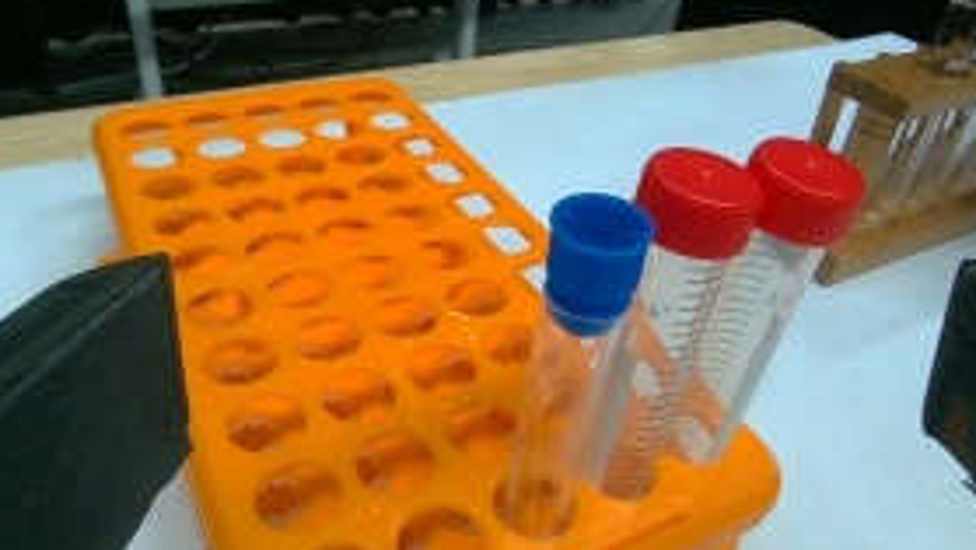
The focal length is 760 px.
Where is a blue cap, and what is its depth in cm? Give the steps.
Location: (599, 222)
Opposite edges: (591, 335), (605, 192)
Size in the image = sqrt((605 - 591)^2 + (335 - 192)^2) = 144 px
Actual size: about 2.3 cm
Distance from the camera = focal length * actual size / size in the image = 760 * 2.3 / 144 = 12.1 cm
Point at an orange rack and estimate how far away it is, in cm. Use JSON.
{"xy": [351, 246], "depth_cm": 23.5}
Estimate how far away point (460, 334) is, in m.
0.205
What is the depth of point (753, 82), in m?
0.504
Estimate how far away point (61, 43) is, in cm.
195.1
